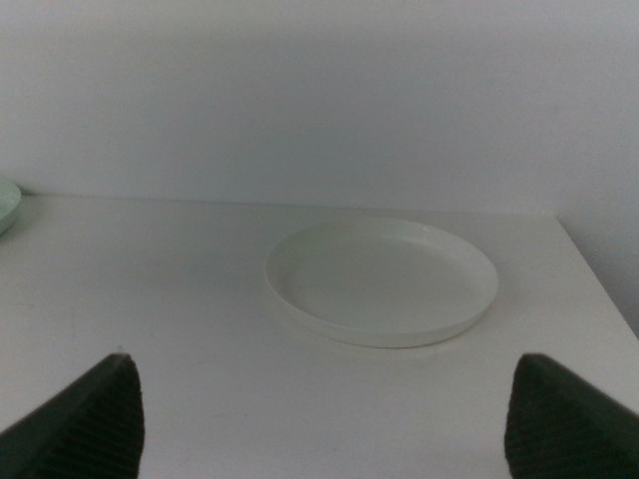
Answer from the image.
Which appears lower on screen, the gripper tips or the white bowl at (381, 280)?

The gripper tips.

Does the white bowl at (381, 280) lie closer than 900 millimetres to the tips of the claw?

Yes.

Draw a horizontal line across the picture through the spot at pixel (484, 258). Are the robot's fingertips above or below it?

Below.

